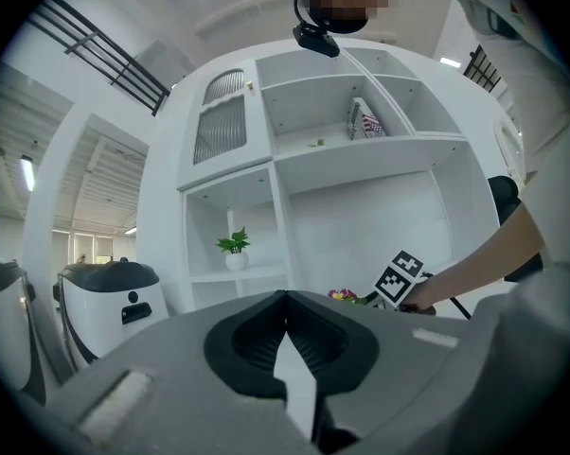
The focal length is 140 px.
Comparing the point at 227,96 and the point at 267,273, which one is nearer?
the point at 267,273

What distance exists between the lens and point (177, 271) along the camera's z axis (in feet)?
2.432

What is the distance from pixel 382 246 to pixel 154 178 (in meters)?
1.577

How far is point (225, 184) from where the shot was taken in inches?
14.15

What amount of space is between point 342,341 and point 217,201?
496mm

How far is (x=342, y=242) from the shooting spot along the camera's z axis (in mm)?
557

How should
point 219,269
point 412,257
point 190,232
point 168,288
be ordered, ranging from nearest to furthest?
point 412,257, point 190,232, point 219,269, point 168,288

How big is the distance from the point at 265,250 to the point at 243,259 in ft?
0.783

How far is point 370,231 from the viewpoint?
1.744ft

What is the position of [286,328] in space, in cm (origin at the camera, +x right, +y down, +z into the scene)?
(0.1, 8.0, 9.9)

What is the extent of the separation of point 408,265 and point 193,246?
507 millimetres

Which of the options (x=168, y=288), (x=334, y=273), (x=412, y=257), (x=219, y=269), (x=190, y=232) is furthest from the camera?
(x=168, y=288)

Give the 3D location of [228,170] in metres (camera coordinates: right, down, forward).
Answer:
(-0.142, -0.143, 0.330)

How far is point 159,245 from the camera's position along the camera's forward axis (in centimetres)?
79.4

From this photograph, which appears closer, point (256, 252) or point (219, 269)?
point (219, 269)

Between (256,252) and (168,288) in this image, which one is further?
(168,288)

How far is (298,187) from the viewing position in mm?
500

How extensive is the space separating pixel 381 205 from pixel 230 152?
0.582 metres

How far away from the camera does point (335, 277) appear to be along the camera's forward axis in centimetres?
55.2

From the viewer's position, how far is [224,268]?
0.481m

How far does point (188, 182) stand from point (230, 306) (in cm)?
39.9

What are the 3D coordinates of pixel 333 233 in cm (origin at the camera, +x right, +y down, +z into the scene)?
(19.9, 2.4, 56.7)

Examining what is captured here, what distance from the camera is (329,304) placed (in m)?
0.078
